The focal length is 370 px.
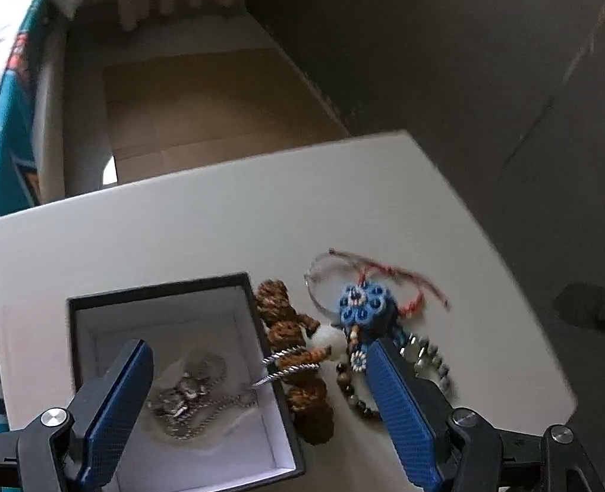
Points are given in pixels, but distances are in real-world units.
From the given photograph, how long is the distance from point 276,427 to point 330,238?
0.17 m

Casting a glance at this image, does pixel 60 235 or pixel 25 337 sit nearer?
pixel 25 337

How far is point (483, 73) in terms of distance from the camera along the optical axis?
632mm

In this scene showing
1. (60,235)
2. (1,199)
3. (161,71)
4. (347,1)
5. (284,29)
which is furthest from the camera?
(284,29)

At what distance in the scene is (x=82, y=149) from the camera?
83.6 centimetres

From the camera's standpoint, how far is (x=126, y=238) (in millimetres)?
257

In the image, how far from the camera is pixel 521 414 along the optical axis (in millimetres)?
254

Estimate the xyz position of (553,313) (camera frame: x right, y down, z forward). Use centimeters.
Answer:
(51.5, 13.3, 60.7)

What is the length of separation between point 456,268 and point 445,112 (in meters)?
0.58

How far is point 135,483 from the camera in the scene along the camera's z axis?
166 mm

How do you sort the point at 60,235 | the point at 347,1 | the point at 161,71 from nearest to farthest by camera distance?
the point at 60,235 → the point at 347,1 → the point at 161,71

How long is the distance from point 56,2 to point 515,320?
1.13 metres

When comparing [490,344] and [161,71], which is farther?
[161,71]

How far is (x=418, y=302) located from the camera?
0.29m

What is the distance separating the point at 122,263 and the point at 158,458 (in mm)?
142

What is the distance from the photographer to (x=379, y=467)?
0.21 metres

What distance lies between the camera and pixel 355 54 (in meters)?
0.97

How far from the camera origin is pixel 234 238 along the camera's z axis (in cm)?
28.2

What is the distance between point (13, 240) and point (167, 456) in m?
0.21

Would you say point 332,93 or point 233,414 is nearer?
point 233,414

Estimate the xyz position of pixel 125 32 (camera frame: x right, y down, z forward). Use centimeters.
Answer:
(-70.0, -89.1, 119.2)

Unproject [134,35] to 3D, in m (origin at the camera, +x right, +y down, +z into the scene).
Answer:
(-0.653, -0.859, 1.184)

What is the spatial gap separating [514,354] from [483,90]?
0.58 m
